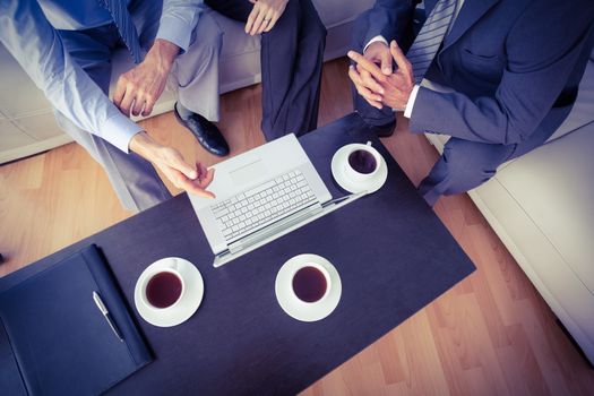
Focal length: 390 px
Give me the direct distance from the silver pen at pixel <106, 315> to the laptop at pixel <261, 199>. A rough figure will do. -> roughly 0.44m
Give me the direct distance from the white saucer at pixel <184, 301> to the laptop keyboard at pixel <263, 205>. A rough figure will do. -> roughly 0.30m
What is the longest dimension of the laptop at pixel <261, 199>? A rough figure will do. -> roughly 0.33m
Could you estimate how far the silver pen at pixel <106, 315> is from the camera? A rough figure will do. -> roughly 0.86m
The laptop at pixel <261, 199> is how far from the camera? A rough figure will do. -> roughly 1.03m
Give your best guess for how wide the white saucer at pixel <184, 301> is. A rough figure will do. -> roughly 0.17m
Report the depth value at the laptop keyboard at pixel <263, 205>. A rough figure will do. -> roughly 1.02m
